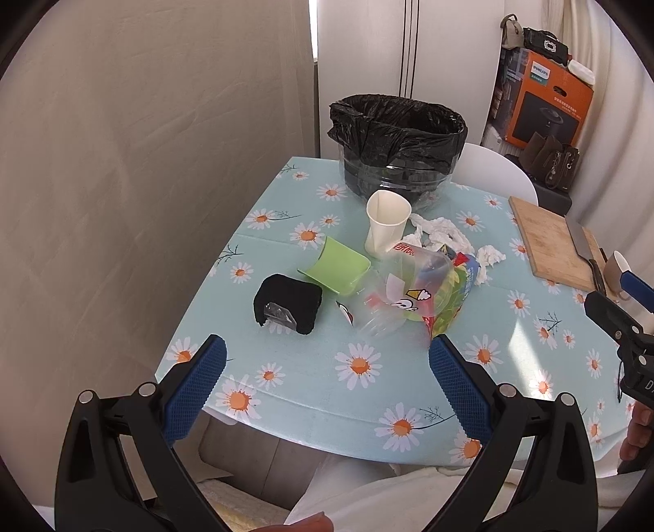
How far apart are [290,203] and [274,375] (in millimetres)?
338

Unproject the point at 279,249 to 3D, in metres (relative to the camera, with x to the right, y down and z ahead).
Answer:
(-0.080, -0.029, 0.423)

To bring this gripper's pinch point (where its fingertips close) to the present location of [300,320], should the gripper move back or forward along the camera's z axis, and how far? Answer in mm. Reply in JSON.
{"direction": "forward", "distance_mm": 165}

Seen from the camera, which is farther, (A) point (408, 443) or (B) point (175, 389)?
(A) point (408, 443)

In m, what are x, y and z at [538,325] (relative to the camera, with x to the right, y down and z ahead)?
(0.366, 0.102, 0.310)

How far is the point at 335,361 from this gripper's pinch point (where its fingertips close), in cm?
19.5

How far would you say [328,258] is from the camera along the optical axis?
387mm

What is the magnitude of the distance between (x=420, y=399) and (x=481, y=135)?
1489mm

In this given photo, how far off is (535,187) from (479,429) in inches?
47.38

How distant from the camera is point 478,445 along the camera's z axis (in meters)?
0.21

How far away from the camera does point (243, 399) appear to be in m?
0.27

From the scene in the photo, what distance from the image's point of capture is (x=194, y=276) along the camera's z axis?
64.3 centimetres

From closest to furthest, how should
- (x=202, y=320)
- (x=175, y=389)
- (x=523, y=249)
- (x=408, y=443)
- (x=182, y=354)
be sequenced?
(x=175, y=389), (x=408, y=443), (x=182, y=354), (x=202, y=320), (x=523, y=249)

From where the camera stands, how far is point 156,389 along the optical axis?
0.205ft

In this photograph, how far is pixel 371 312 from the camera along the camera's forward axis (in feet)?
1.14

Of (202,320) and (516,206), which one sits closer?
(202,320)

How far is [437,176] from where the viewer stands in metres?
0.38

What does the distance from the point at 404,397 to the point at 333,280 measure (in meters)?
0.19

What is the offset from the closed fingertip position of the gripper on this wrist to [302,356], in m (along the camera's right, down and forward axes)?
(-0.030, 0.082, 0.179)

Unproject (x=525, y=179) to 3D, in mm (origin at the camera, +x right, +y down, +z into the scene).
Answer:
(565, -244, 519)

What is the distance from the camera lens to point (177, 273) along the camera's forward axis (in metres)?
0.57

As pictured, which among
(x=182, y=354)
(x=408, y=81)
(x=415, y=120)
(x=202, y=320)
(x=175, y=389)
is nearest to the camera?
(x=175, y=389)

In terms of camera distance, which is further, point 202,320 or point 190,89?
point 190,89

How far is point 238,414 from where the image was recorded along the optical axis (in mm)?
259

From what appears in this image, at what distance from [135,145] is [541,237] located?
2.915ft

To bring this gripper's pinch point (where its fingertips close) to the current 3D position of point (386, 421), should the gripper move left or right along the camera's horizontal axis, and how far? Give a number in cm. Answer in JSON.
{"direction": "right", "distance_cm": 7.1}

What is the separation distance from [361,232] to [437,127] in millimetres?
299
